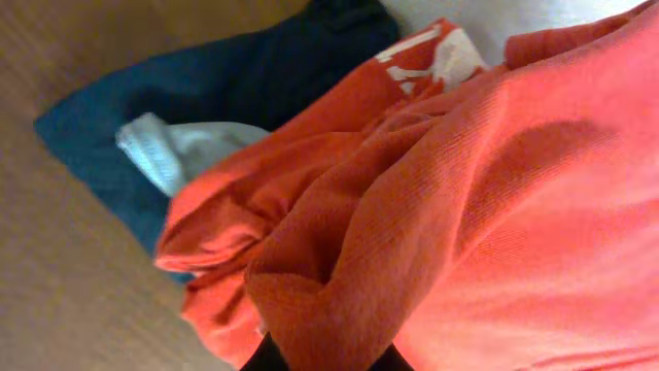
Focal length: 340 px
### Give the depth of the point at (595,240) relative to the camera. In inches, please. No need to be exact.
6

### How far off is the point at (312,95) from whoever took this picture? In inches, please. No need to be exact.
10

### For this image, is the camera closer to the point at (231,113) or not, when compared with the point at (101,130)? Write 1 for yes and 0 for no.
0

